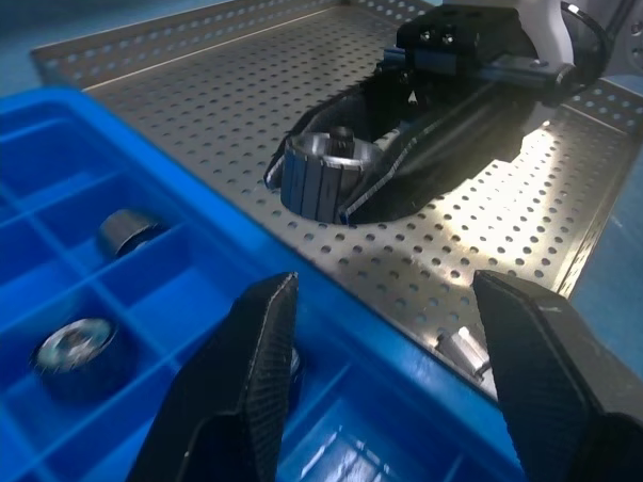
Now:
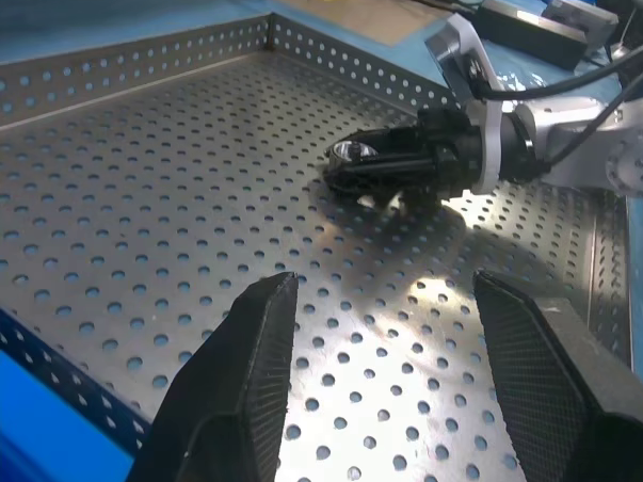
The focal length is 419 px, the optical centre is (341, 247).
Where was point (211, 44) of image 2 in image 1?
[291, 2]
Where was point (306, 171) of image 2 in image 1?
hidden
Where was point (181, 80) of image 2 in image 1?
[267, 31]
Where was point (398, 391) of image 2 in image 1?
[417, 252]
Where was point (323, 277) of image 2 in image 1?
hidden
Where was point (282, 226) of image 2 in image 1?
hidden
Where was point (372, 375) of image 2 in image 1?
[400, 241]
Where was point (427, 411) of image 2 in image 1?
[437, 265]
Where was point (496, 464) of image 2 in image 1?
hidden
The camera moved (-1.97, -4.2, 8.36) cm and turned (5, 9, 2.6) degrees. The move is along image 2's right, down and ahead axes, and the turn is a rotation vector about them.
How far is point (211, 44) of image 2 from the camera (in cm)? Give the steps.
Match in image 1: (291, 2)
Lens distortion: small
Without the rotation = (291, 2) rotated by (-5, -9, -2.6) degrees = (216, 46)
Parallax in x = 216 - 211 = 5 px, too small to triangulate
Estimated depth ≈ 39.5 cm
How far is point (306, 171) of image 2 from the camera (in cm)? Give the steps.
Match in image 1: hidden, so can't triangulate
Estimated depth ≈ 31.1 cm
